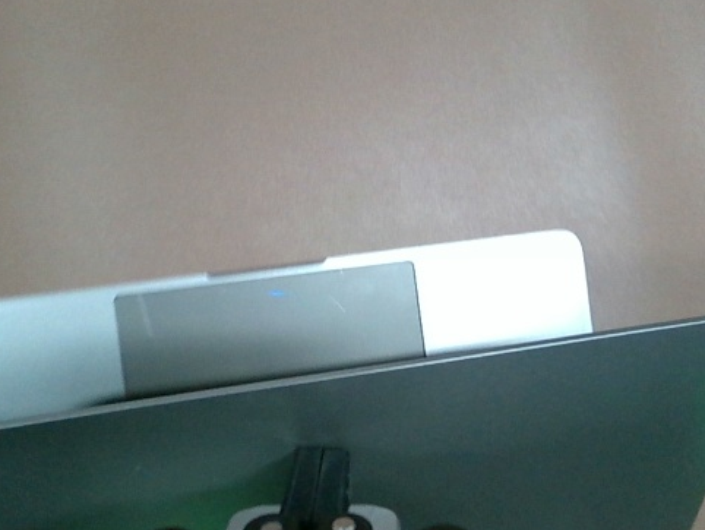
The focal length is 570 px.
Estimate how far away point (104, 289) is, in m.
0.249
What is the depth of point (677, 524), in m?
0.193
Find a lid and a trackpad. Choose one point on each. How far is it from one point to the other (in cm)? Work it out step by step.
Lid: at (544, 441), depth: about 17.5 cm
Trackpad: at (269, 340), depth: about 25.6 cm
Difference across the image: about 10.0 cm
Depth difference = 25.6 - 17.5 = 8.1 cm
Straight-line distance = sqrt(difference across the image^2 + depth difference^2) = sqrt(10.0^2 + 8.1^2) = 12.9 cm
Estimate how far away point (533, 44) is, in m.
0.283
